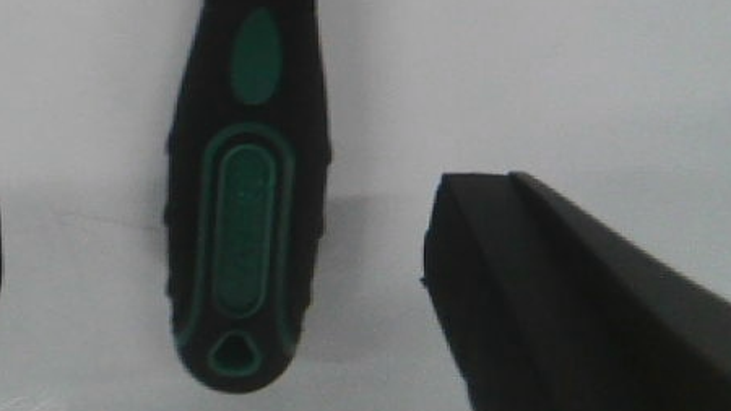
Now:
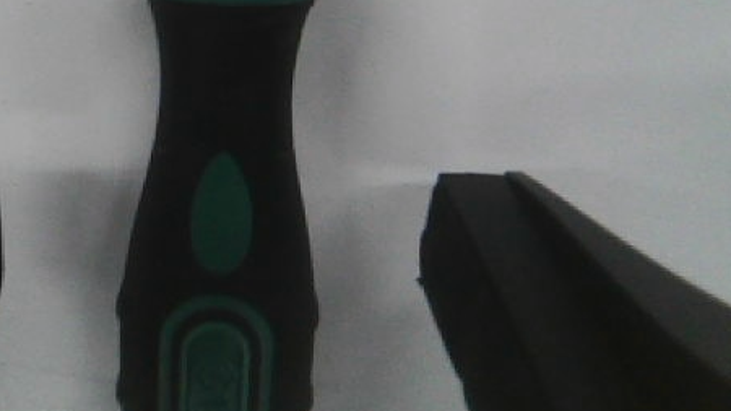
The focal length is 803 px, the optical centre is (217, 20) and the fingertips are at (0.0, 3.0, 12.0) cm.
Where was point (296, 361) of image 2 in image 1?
[312, 184]
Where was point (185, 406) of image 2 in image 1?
[222, 213]
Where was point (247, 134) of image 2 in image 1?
out of view
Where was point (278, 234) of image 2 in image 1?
[306, 75]
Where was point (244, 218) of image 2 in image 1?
[279, 56]
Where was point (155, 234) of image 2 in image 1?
[206, 74]
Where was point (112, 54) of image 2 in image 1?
out of view
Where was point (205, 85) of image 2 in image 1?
out of view
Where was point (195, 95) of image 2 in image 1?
out of view
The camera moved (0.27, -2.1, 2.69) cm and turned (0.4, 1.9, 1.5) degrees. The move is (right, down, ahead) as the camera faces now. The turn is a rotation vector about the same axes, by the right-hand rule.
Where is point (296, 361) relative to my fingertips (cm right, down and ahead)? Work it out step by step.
Same point in image 1: (312, 184)
Lens distortion: small
With the camera's turn undone = (312, 184) rotated by (-0.4, -1.9, -1.5) degrees = (290, 187)
Disparity in y = 187 − 361 = -174 px
Pixels from centre = 187 − 20 = 167 px
Depth = (focal length × move down − pixels from centre × move ahead) / disparity = (803 × (-2.1) − 167 × 2.69) / (-174) = (-1686.3 − 449.23) / (-174) = -2135.53 / (-174) = 12.3 cm
Right of the camera = (x − centre x) × depth / focal length = (296 − 217) × 12.3 / 803 = 1.2 cm
Down from the camera = (y − centre y) × depth / focal length = (361 − 20) × 12.3 / 803 = 5.2 cm
From the fingertips = (right, down, depth) − fingertips = (1.2, 5.2, 12.3) − (0.0, 3.0, 12.0) = (1.2, 2.2, 0.3) cm
Is that point where the fingertips would close? no
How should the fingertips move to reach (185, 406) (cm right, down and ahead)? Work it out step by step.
Same point in image 1: (222, 213)
Lens distortion: small
With the camera's turn undone = (222, 213) rotated by (-0.4, -1.9, -1.5) degrees = (200, 219)
Disparity in y = 219 − 406 = -187 px
Pixels from centre = 219 − 20 = 199 px
Depth = (focal length × move down − pixels from centre × move ahead) / disparity = (803 × (-2.1) − 199 × 2.69) / (-187) = (-1686.3 − 535.31) / (-187) = -2221.61 / (-187) = 11.9 cm
Right of the camera = (x − centre x) × depth / focal length = (185 − 217) × 11.9 / 803 = -0.5 cm
Down from the camera = (y − centre y) × depth / focal length = (406 − 20) × 11.9 / 803 = 5.7 cm
From the fingertips = (right, down, depth) − fingertips = (-0.5, 5.7, 11.9) − (0.0, 3.0, 12.0) = (-0.5, 2.7, -0.1) cm
Is that point where the fingertips would close? no
